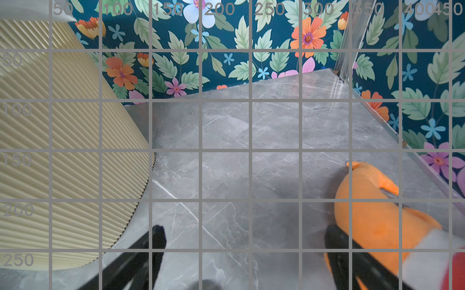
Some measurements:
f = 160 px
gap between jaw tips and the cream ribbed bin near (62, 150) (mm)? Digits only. 192
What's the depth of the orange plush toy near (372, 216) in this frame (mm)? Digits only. 152
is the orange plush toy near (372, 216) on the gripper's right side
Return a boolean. true
